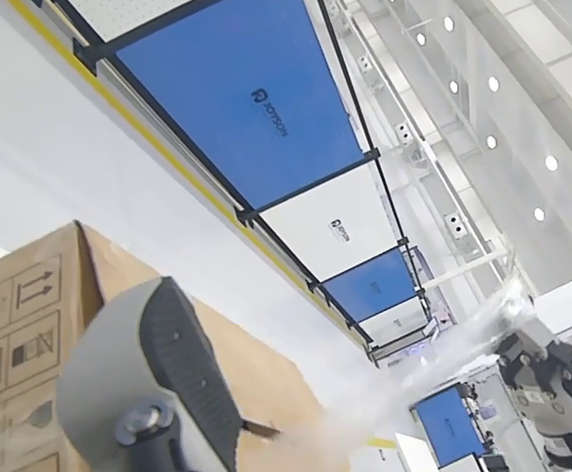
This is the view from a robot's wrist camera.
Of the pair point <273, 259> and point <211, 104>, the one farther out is point <273, 259>.
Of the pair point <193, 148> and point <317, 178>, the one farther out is point <317, 178>.
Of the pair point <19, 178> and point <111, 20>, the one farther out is point <111, 20>.
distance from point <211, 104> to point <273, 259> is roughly 1.52 metres
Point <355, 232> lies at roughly 4.07 metres from the camera.
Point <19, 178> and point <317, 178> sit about 2.14 metres from each other.
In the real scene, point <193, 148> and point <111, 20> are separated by 0.82 metres, point to point.
